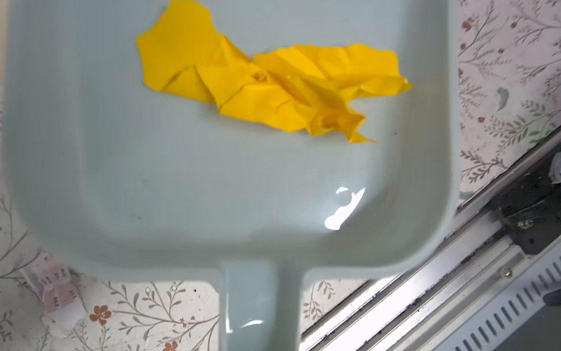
Prompt: So how far away from us is the dustpan near x=222, y=172 in this picture?
Response: 94 mm

Prompt: Give me the range from the camera to the spot at x=306, y=68.
Response: 106 mm

Prompt: Tell me which of the spot at x=243, y=172 and the spot at x=375, y=19 sits nearer to the lens.
Response: The spot at x=243, y=172

Prompt: Is the spot at x=50, y=344 or the spot at x=384, y=40 the nearer one?
Response: The spot at x=384, y=40

Prompt: In this photo, does the spot at x=358, y=178 lie less than 170 mm from the point the shot was taken from?
Response: Yes

Prompt: What's the camera's distance to the spot at x=276, y=11?
Response: 110 mm

